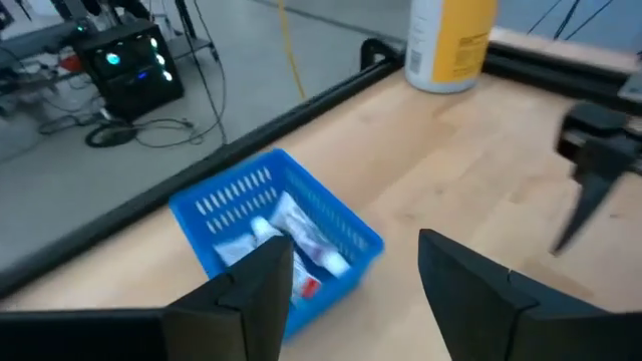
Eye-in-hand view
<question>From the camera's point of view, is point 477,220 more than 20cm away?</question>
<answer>Yes</answer>
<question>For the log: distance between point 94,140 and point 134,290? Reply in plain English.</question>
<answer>Roughly 218.2cm in a straight line.</answer>
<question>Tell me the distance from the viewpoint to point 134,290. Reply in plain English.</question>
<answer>Point 134,290 sits about 28.1cm away.</answer>
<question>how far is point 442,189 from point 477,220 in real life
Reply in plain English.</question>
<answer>Just about 4.8cm.</answer>
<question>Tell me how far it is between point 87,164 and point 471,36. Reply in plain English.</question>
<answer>~210.7cm</answer>
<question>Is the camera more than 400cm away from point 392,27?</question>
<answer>No</answer>
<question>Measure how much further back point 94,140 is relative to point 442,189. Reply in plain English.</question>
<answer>It's 167.8cm farther away.</answer>
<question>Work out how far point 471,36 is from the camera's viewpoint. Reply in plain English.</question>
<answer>Its depth is about 41.4cm.</answer>
